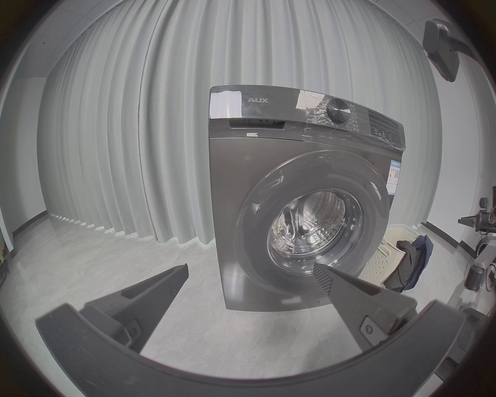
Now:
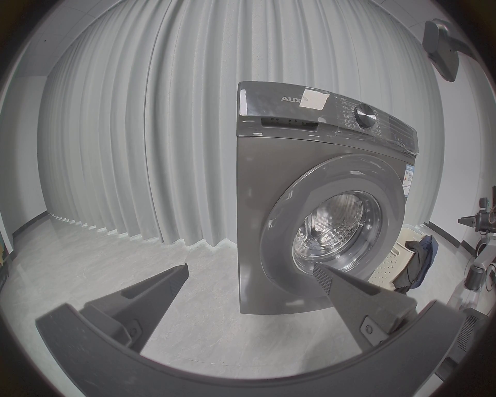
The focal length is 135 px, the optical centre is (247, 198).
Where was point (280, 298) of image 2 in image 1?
[263, 295]
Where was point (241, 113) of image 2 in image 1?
[210, 116]
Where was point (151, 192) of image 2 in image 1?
[145, 191]
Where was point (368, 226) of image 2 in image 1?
[352, 225]
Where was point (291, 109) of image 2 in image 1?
[257, 110]
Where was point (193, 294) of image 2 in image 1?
[183, 290]
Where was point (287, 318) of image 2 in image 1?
[273, 316]
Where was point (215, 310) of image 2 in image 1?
[202, 305]
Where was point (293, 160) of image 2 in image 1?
[262, 159]
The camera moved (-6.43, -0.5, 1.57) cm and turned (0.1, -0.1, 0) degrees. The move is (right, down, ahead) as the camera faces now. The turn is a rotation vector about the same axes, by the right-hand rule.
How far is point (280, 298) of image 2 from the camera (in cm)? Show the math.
Match in image 1: (263, 295)
Lens distortion: too large to triangulate
Estimated depth ≈ 43.3 cm
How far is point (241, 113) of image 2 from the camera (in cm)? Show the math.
Match in image 1: (210, 116)
Lens distortion: too large to triangulate
Estimated depth ≈ 23.6 cm
